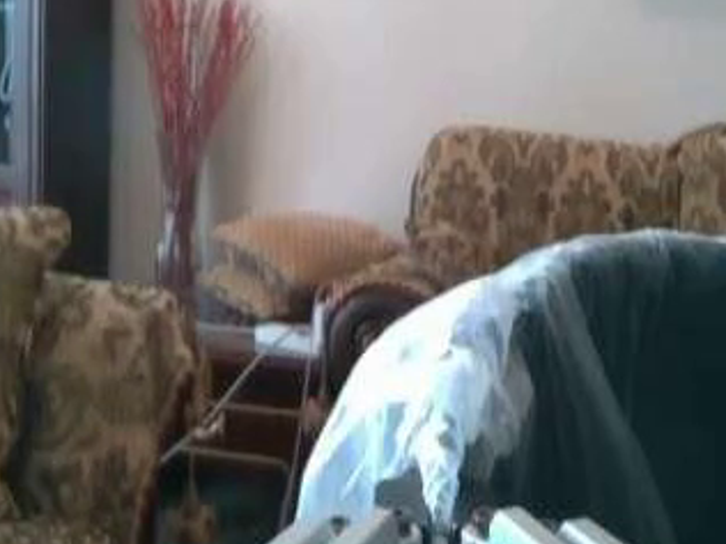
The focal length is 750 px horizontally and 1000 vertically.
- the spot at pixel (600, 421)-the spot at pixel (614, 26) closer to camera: The spot at pixel (600, 421)
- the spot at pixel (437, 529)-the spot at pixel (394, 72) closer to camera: The spot at pixel (437, 529)
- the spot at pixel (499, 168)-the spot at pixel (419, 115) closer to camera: The spot at pixel (499, 168)
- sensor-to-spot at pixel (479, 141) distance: 219 centimetres
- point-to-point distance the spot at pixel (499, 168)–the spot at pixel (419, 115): 43 centimetres
